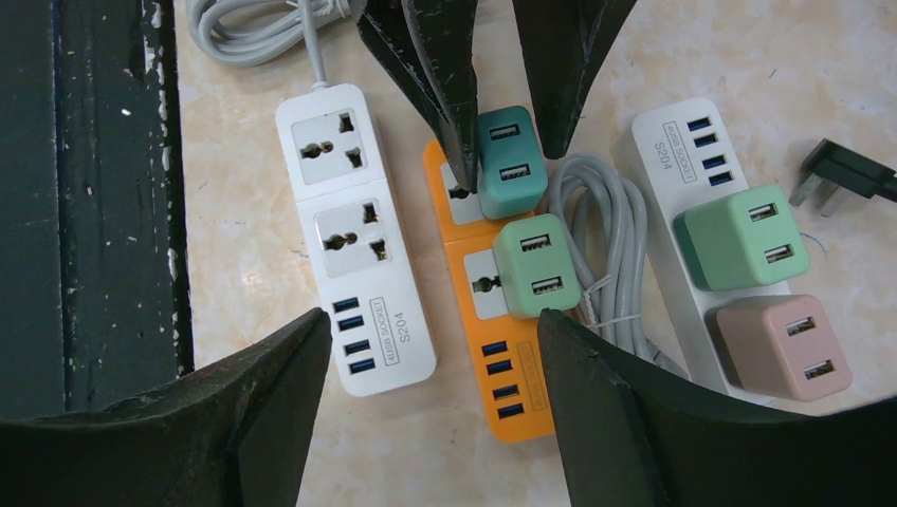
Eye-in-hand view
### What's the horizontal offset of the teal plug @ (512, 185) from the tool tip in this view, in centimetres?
Right by 3.0 cm.

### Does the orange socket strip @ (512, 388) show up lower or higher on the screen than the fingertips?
Lower.

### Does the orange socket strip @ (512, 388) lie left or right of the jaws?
Right.

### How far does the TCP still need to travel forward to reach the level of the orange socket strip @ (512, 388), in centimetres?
1.5 cm.

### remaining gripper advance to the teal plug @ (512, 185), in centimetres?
6.3 cm.

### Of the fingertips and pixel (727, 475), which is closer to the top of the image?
The fingertips.

